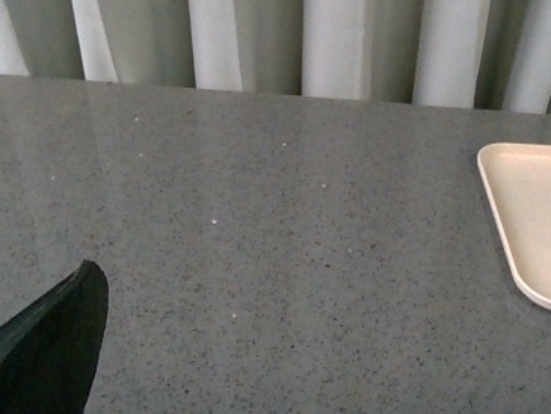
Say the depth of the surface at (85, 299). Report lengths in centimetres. 9.2 centimetres
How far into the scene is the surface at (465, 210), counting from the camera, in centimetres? 51.9 centimetres
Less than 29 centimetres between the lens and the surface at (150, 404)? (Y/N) N
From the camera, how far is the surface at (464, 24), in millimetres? 620 millimetres
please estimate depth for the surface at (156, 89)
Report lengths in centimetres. 71.7 centimetres
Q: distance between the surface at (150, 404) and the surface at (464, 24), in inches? 19.1 inches
